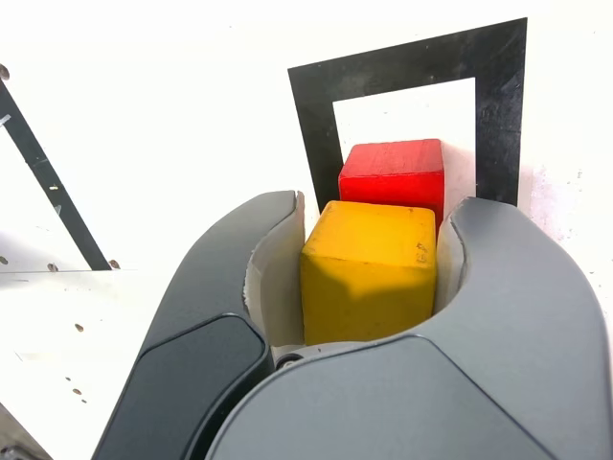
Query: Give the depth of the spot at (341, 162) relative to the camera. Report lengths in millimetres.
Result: Depth: 188 millimetres.
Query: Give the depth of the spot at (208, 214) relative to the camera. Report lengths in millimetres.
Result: Depth: 227 millimetres.
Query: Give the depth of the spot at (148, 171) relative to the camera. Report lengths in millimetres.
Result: Depth: 221 millimetres.
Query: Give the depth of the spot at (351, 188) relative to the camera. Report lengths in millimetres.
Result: Depth: 149 millimetres.
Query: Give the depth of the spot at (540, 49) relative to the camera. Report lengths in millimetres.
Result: Depth: 143 millimetres.
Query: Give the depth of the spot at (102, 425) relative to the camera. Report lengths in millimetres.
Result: Depth: 427 millimetres.
